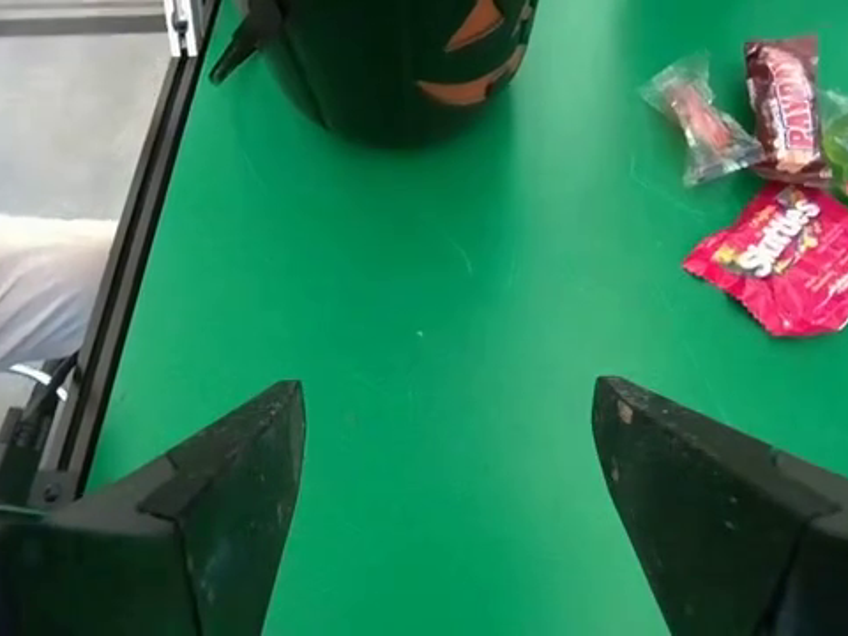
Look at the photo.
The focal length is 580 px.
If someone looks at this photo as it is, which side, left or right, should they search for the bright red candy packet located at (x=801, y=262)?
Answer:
right
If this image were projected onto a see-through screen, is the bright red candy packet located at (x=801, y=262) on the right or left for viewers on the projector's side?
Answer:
right
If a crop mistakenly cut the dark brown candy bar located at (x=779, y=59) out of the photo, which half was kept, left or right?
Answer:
left
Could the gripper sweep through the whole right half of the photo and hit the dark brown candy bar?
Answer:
yes
